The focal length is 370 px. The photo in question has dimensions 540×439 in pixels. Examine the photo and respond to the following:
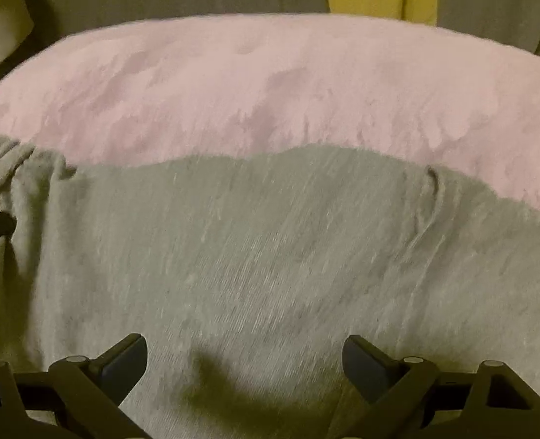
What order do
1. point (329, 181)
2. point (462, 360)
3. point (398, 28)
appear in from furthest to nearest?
point (398, 28) > point (329, 181) > point (462, 360)

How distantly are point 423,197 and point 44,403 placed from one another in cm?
19.7

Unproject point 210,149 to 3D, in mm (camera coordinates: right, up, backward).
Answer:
(-50, 59, -303)

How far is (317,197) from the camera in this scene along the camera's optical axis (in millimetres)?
203

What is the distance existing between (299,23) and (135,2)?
98.1cm

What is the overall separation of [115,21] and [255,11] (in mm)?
553

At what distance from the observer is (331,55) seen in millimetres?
373

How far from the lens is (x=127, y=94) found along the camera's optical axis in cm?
37.2

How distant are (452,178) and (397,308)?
9.4 cm

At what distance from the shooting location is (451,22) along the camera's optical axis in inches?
35.15

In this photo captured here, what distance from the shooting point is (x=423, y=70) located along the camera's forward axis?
343 mm

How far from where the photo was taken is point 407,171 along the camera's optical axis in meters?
0.204

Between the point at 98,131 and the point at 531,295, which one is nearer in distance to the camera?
the point at 531,295

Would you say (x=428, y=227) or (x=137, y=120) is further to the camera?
(x=137, y=120)

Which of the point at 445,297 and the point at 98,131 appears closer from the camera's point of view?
the point at 445,297

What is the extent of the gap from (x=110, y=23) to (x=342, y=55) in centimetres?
122.0

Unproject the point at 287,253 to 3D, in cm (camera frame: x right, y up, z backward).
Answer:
(0.9, -1.8, -19.0)

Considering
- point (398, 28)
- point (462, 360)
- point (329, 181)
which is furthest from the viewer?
point (398, 28)

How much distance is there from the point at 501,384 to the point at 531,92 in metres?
0.379

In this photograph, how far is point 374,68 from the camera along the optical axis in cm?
35.0

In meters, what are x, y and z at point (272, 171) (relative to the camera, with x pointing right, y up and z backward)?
(0.001, 0.029, -0.222)

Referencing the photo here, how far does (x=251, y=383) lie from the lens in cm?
16.2

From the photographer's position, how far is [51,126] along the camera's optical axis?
0.366 metres
